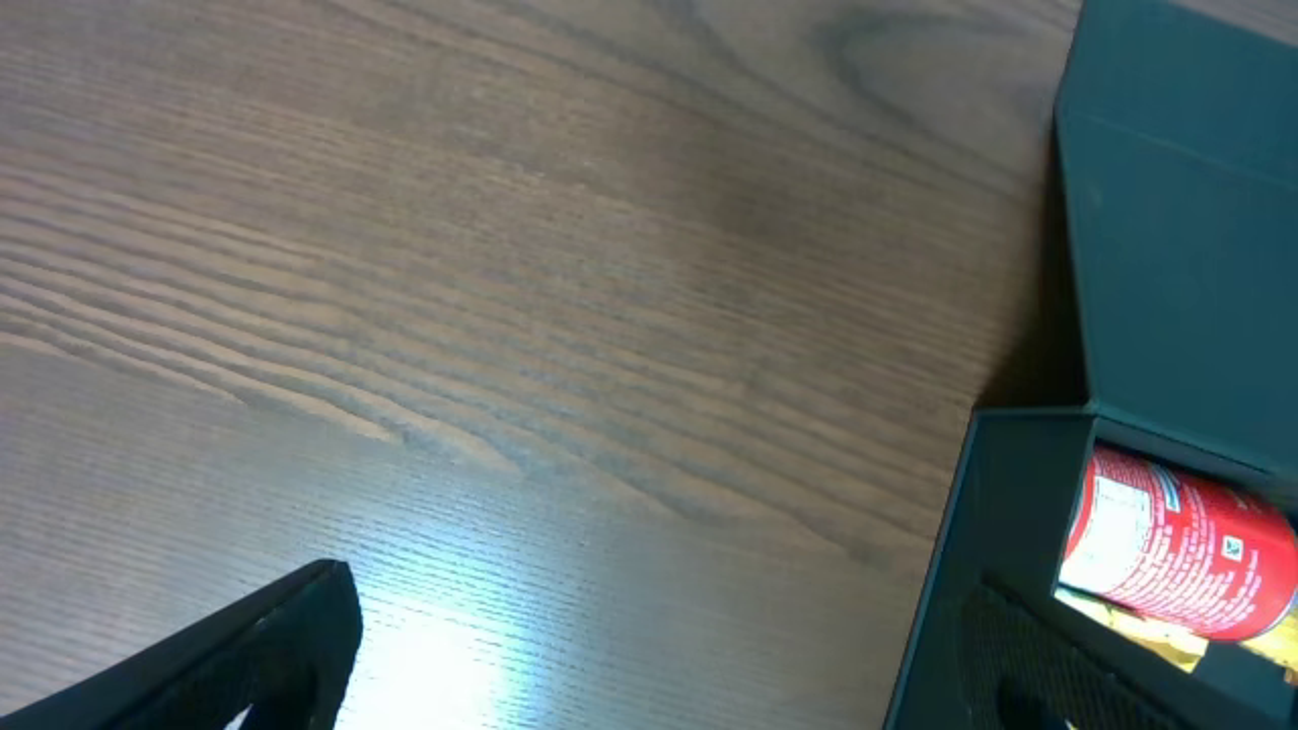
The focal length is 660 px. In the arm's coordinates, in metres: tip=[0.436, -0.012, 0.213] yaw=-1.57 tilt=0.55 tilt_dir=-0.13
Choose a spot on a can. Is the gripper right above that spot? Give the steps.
Can: at (1183, 548)
Where the gripper would land: (613, 477)
Gap right in the image ~ 0.223 m
Gap up in the image ~ -0.022 m
Image right, in the arm's axes = (cos(yaw), sin(yaw)) = (cos(-1.57), sin(-1.57)) = (0.001, -1.000)
Image up, in the arm's axes = (-sin(yaw), cos(yaw)) = (1.000, 0.001)
Move = gap right * image right + gap up * image up = 0.223 * (0.001, -1.000) + (-0.022) * (1.000, 0.001) = (-0.022, -0.223) m
Target = tip + move = (0.436, -0.012) + (-0.022, -0.223) = (0.414, -0.235) m
Distance to move = sqrt((-0.022)**2 + (-0.223)**2) = 0.224 m
Lined up (within 0.02 m)? 0.224 >= 0.02, so no
